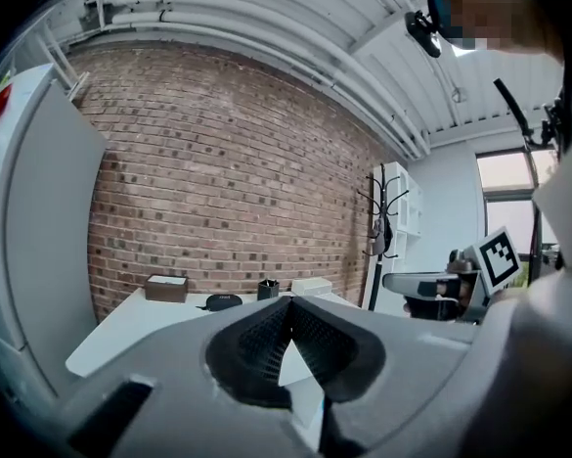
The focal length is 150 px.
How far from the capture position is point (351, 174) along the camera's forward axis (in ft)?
4.193

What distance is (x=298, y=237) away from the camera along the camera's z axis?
1.025 meters

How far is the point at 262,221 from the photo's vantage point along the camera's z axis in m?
0.903

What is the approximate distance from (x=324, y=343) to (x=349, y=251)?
52.99 inches

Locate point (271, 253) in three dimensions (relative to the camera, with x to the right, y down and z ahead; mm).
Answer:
(-94, 160, 935)

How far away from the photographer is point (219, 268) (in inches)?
31.19

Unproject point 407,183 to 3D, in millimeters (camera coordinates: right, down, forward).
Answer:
(1264, -470, 1238)

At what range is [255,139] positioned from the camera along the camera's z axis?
2.816 feet

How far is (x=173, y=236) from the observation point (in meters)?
0.677

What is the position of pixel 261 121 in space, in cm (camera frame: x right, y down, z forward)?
(-17.1, -73.0, 86.7)

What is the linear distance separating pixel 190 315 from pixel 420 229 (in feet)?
8.678

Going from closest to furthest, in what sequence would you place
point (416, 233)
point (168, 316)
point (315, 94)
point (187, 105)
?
point (168, 316), point (187, 105), point (315, 94), point (416, 233)

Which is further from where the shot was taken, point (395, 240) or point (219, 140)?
point (395, 240)

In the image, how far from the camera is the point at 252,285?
881 millimetres

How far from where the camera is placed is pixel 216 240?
2.571 ft

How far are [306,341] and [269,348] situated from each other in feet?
0.078

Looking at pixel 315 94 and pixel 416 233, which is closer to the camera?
pixel 315 94

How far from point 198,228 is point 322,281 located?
860mm

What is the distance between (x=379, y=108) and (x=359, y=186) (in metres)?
0.903

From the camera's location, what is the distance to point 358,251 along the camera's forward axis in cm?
134.1

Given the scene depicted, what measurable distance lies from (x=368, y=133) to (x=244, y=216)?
68.69 inches

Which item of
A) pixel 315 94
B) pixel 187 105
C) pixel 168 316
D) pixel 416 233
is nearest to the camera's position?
pixel 168 316

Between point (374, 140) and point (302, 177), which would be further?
point (374, 140)
